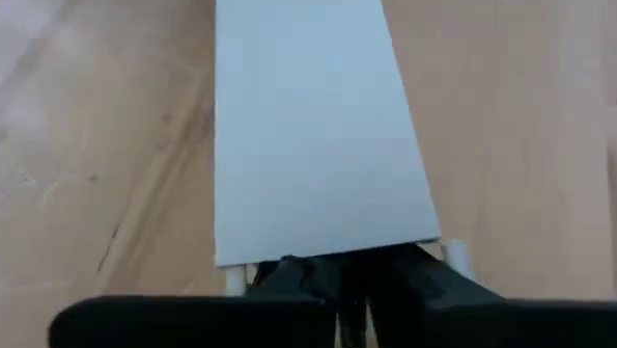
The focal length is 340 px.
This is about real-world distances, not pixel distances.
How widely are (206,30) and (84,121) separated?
75 mm

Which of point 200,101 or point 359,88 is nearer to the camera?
point 359,88

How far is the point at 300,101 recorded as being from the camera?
0.09 metres

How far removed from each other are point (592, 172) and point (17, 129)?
252mm

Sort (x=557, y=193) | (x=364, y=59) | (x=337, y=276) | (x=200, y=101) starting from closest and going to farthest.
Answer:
1. (x=337, y=276)
2. (x=364, y=59)
3. (x=557, y=193)
4. (x=200, y=101)

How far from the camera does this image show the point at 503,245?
4.76 inches

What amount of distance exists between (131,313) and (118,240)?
11.3 centimetres

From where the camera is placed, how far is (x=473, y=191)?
130 millimetres

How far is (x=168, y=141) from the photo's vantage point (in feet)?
0.49

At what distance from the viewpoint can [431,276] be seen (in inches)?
2.62

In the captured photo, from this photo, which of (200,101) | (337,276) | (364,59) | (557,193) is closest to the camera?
(337,276)

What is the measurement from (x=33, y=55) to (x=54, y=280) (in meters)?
0.13

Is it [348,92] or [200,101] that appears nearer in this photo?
[348,92]

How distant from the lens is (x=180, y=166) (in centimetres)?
14.4

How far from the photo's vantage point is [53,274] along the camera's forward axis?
128 mm

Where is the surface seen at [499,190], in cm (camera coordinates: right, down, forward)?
(7.5, 0.7, 13.0)

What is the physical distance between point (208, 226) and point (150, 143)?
50 mm

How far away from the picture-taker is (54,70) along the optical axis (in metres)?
0.17

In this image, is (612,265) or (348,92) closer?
(348,92)

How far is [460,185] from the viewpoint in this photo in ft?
0.43

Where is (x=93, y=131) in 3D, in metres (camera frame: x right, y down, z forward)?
(-0.099, -0.020, 0.155)

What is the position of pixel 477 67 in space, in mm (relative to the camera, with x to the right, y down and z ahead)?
(78, -49, 154)

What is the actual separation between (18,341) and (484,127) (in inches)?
7.73
